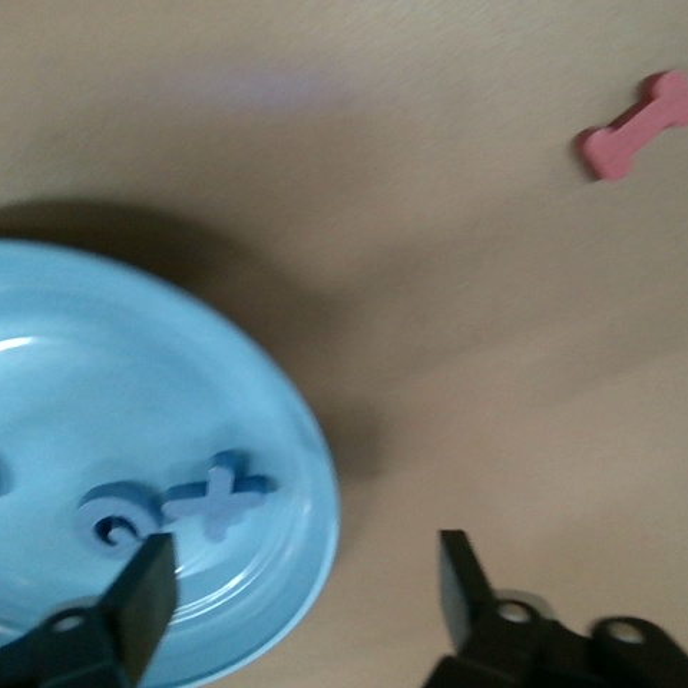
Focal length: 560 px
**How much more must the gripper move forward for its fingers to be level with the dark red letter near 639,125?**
approximately 1.3 centimeters

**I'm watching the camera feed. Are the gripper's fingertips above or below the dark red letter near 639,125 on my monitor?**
below

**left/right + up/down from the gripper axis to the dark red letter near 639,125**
9.9 centimeters to the right, then 12.5 centimeters up

